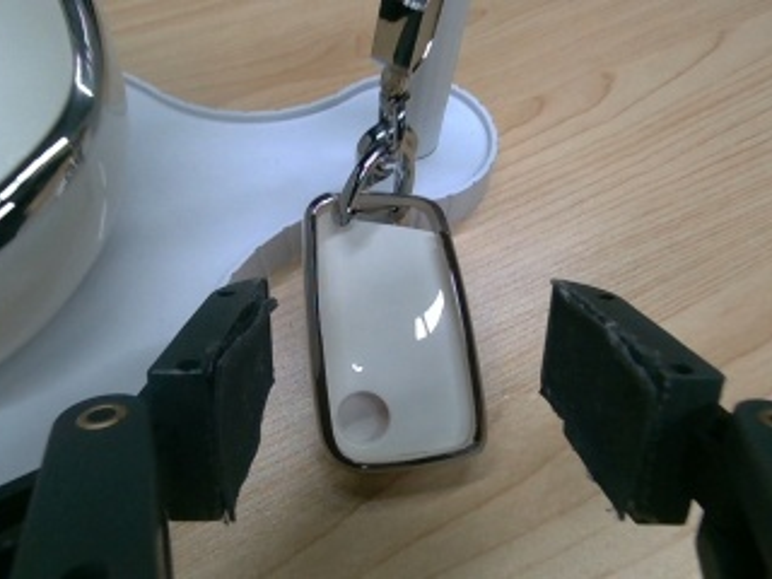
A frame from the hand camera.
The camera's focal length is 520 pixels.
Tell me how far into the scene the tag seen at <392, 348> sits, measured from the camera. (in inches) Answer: The depth is 5.0 in.
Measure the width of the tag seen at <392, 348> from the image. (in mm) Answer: 38 mm
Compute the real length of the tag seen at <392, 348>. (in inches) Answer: Best guess, 2.6 in.
